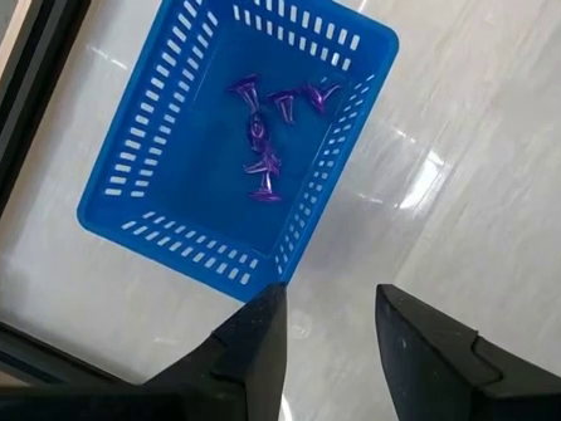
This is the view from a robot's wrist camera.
Q1. What side-to-side motion aligns the claw with the blue basket seen at x=167, y=202? No need to be exact.
A1. left 9 cm

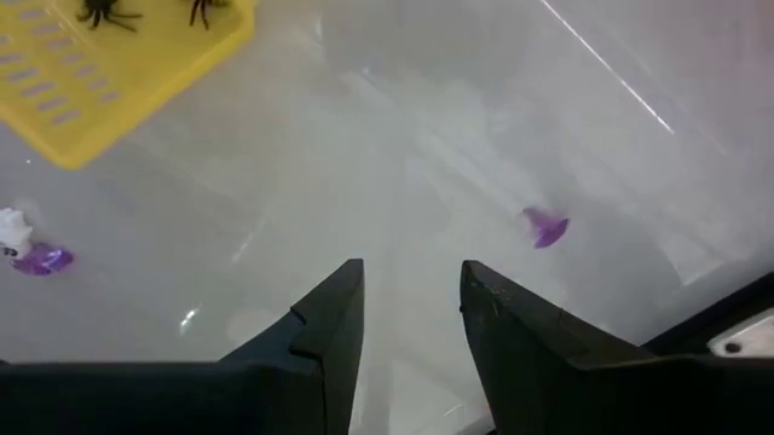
Q2. What side-to-side motion aligns the claw with the yellow basket seen at x=87, y=79? No need to be exact.
A2. left 15 cm

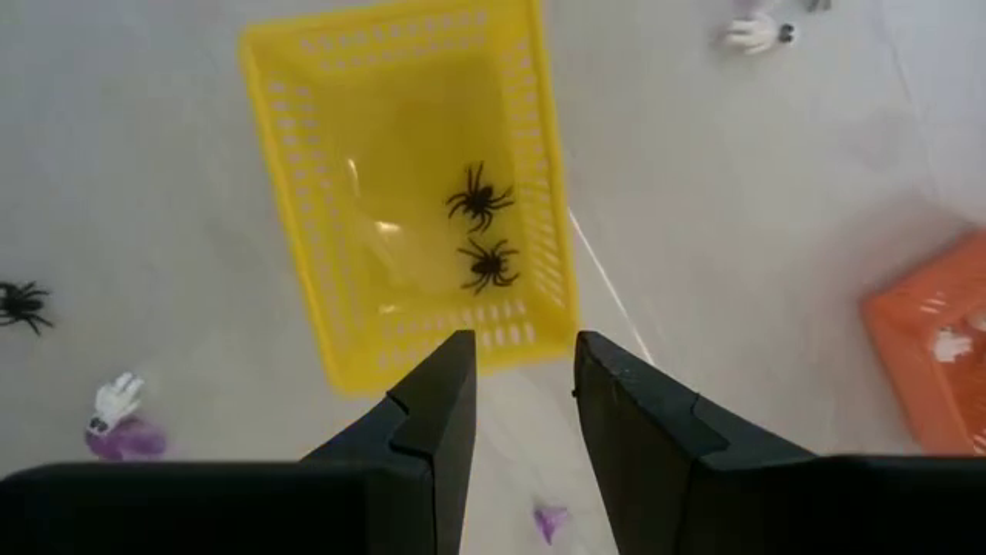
Q3. What side-to-side motion aligns the claw with the orange basket seen at x=929, y=306? No need to be exact.
A3. right 22 cm

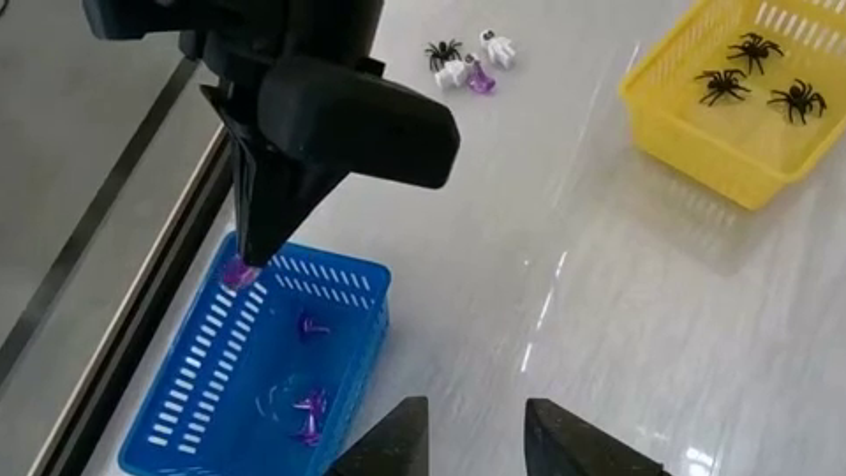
Q4. What side-to-side motion aligns the claw with the small black spider seen at x=725, y=80? No need to be exact.
A4. right 19 cm

